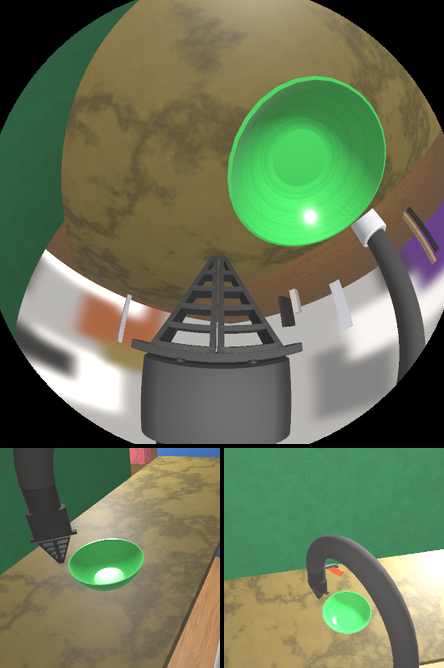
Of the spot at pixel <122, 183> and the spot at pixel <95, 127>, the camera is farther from the spot at pixel <122, 183>.
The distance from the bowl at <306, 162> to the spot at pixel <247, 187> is 3.5 inches.
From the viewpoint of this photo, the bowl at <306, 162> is 6.1 inches away.
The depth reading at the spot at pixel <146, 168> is 6.6 inches.
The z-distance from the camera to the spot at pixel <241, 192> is 5.7 inches.
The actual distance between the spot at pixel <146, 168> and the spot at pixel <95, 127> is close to 4.1 inches.
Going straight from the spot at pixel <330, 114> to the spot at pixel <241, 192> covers 5.3 inches.
